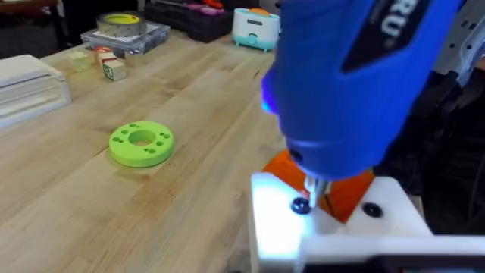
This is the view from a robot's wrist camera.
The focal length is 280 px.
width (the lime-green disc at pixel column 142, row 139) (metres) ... 0.085
